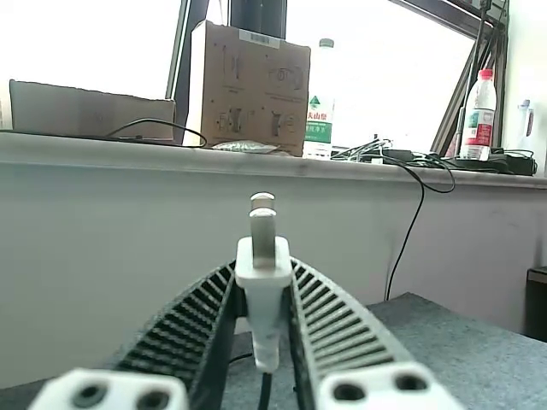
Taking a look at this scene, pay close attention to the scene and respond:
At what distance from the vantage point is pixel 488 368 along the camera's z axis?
50.0 centimetres

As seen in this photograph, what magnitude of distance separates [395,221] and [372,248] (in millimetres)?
72

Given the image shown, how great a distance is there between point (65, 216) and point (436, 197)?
666mm

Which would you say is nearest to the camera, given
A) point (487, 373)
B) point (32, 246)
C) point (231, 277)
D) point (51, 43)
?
point (231, 277)

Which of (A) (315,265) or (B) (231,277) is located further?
(A) (315,265)

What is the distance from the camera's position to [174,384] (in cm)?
7.2

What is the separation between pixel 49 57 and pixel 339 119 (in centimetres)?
56.6

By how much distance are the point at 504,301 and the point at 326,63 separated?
0.82m

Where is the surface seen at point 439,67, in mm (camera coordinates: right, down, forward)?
(436, -364, 1018)

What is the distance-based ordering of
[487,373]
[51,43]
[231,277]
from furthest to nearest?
[51,43] → [487,373] → [231,277]

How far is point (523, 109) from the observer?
1.03 metres

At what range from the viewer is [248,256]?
0.399 ft

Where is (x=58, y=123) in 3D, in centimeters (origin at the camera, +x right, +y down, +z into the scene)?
(-21.8, -8.4, 39.3)

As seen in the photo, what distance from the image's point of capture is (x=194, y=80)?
1.789 feet

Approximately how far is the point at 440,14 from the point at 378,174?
55.8cm

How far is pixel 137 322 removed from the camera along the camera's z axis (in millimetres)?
483

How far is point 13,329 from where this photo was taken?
16.17 inches

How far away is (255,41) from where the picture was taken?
0.52m

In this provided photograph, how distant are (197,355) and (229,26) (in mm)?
497

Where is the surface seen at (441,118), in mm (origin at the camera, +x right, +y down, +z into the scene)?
(463, -241, 1068)

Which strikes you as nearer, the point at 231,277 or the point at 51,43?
the point at 231,277

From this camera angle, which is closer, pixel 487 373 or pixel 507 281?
pixel 487 373

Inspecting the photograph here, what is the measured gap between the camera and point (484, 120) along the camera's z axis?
0.84 m
